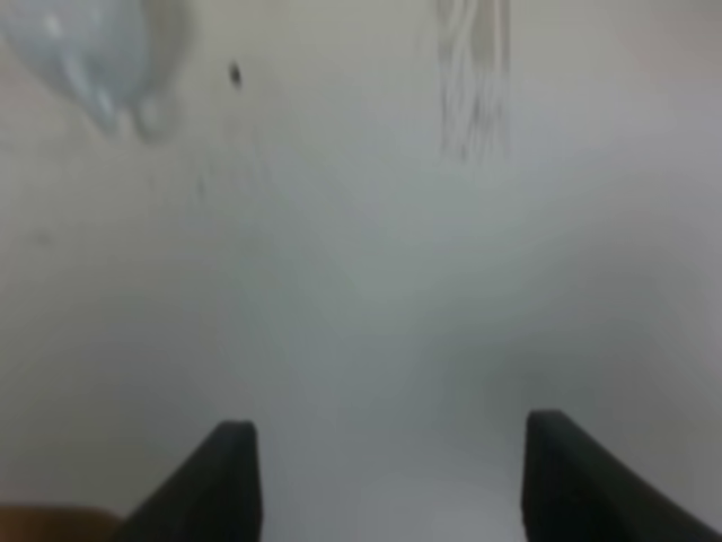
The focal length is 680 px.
Check whether the distance from the camera to the spot at (442,457) exceeds 20 cm.
Yes.

Check whether the distance from the camera to the spot at (509,309) exceeds 17 cm.
Yes.

Check whether the distance from the camera to the spot at (222,166) exceeds 20 cm.
Yes.

Check whether the distance from the camera to the spot at (546,176) exceeds 27 cm.
Yes.

Check whether the distance from the camera to the spot at (460,172) exceeds 20 cm.
Yes.

Check whether the distance from the camera to the spot at (32,358) exceeds 44 cm.
No.

Is distance camera to the spot at (583,67) smaller than 60 cm?
Yes.

